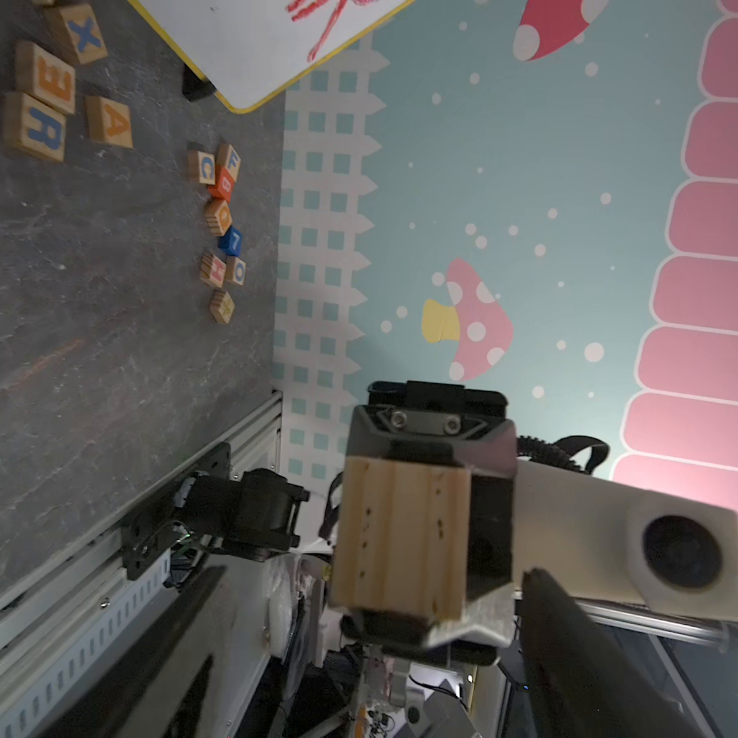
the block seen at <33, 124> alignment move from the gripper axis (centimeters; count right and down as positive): [-21.9, -9.4]
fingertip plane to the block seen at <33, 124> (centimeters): 23.9
